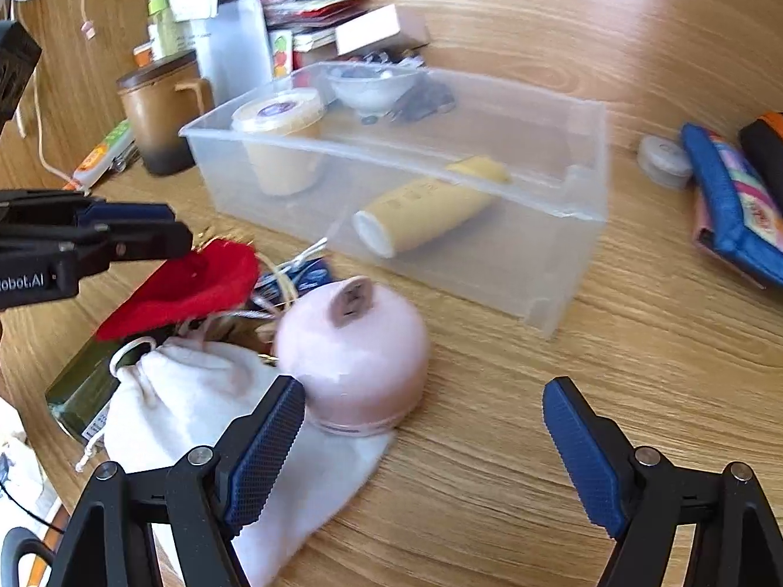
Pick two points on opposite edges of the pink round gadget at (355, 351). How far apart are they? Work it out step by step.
Actual span ≈ 6.1 cm
Opposite edges: (319, 287), (396, 424)
Span in the image = √((396 - 319)² + (424 - 287)²) = 157 px
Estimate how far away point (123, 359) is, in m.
0.111
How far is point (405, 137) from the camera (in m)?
0.313
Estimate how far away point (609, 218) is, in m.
0.254
